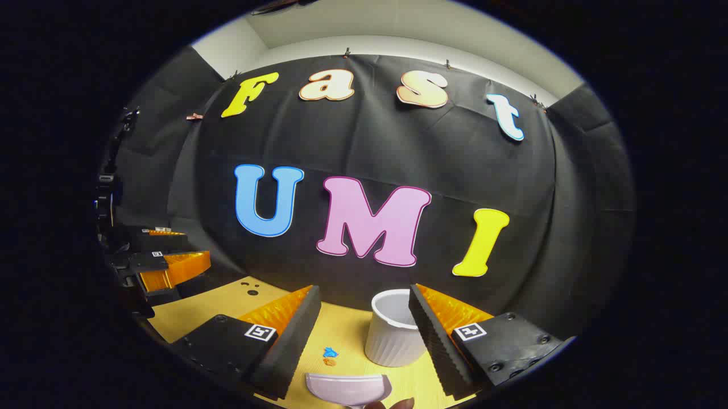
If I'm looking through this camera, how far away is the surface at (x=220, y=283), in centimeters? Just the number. 57.9
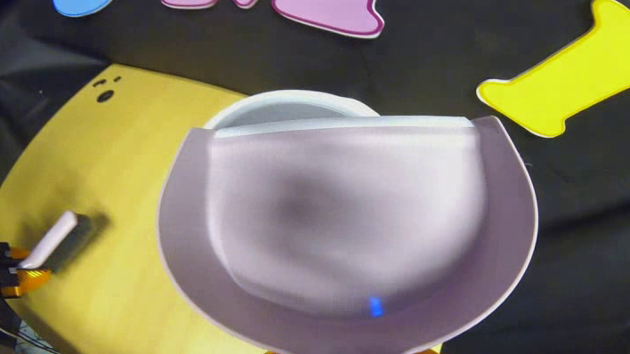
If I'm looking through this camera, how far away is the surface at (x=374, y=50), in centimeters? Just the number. 37.6
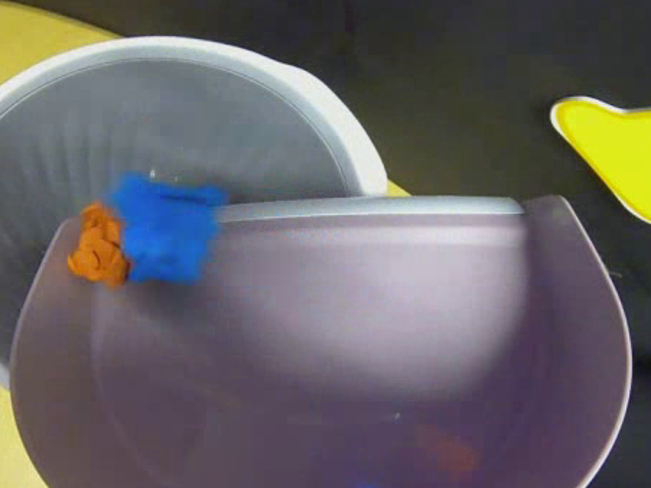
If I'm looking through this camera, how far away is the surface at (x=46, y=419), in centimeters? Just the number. 12.3
